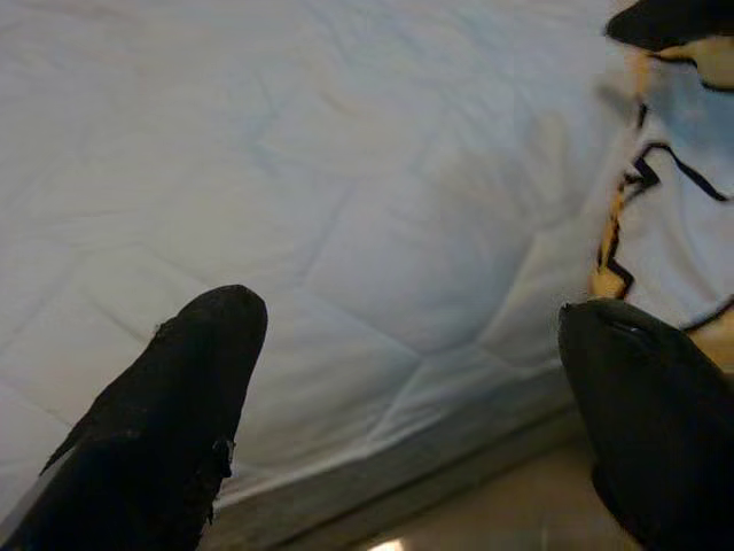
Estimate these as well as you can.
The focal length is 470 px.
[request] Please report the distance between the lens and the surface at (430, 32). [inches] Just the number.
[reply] 15.0
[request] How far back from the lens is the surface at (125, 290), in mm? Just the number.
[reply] 291
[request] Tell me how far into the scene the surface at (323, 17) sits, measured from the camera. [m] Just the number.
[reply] 0.415
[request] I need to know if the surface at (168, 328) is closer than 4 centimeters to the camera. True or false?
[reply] false
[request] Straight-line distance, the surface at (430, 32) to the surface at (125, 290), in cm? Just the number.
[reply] 30.5
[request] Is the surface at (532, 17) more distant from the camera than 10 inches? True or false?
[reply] true
